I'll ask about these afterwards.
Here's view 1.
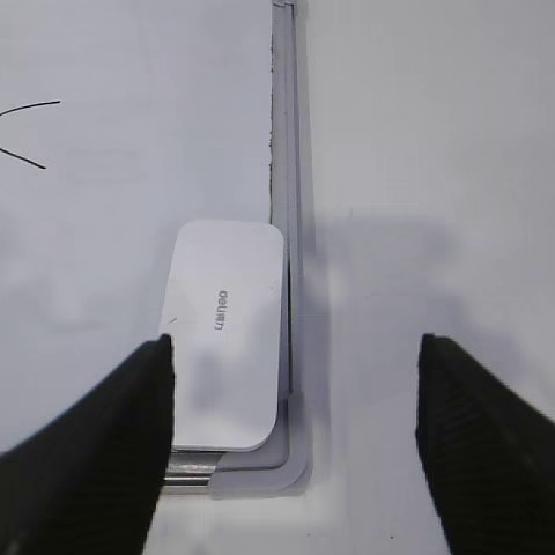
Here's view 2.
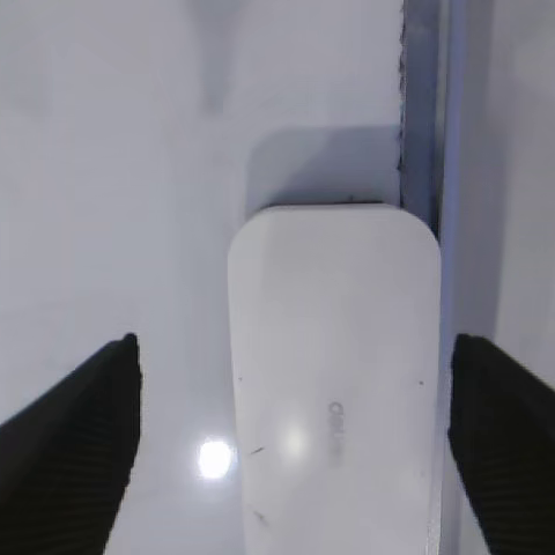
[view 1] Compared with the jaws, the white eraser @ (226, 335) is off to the left.
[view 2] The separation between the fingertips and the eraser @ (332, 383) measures 5.1 cm.
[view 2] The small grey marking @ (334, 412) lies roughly 5.7 cm from the fingertips.
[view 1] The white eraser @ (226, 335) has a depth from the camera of 29.0 cm.
